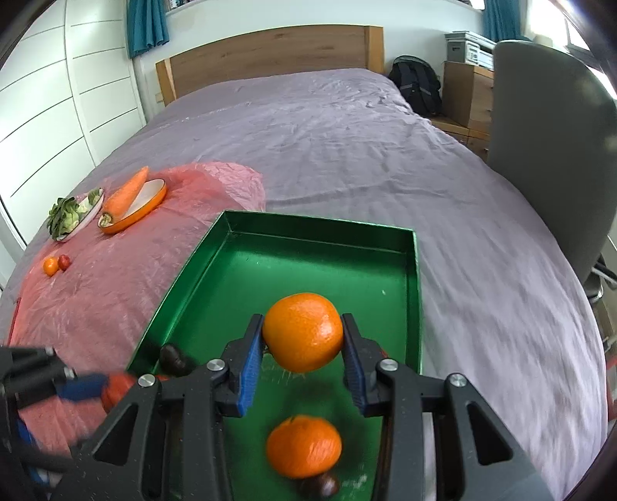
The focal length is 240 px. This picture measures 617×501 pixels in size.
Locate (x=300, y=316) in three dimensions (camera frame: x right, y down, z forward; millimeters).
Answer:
(0, 26, 103)

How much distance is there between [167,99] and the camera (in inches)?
49.12

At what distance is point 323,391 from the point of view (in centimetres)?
15.7

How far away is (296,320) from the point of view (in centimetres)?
10.2

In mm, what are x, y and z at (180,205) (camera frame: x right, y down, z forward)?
(-193, -85, 339)

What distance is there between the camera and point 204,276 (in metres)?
0.241

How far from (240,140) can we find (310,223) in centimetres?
44.2

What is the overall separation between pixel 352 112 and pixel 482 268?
0.712m

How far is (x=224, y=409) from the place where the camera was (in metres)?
0.065

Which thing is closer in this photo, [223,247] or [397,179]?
[223,247]

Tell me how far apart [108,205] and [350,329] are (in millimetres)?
474

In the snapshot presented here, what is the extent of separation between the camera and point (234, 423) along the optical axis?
141 millimetres

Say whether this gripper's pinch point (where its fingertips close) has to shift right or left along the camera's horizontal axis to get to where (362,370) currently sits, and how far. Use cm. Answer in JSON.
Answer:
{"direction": "right", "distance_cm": 2.1}

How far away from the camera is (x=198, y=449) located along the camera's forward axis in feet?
0.133

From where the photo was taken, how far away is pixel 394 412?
2.13 inches

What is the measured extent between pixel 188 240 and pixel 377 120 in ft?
2.174

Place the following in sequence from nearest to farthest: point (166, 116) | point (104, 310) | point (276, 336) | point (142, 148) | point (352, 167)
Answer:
point (276, 336)
point (104, 310)
point (352, 167)
point (142, 148)
point (166, 116)

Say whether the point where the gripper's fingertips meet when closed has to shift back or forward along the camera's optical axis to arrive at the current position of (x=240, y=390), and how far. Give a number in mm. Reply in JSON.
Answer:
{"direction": "back", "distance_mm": 59}

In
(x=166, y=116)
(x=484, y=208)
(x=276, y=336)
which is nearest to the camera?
(x=276, y=336)

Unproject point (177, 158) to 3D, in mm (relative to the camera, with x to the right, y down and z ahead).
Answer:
(-326, -264, 526)

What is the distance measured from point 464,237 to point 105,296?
1.491 ft

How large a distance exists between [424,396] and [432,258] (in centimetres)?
20.0

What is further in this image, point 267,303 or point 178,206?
point 178,206

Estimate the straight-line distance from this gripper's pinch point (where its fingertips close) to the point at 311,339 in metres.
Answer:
0.031

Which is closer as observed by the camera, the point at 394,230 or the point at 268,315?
the point at 268,315

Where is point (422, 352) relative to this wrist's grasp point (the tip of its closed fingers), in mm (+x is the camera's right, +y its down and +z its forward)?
(83, 29, 11)

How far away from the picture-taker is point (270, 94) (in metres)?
0.899
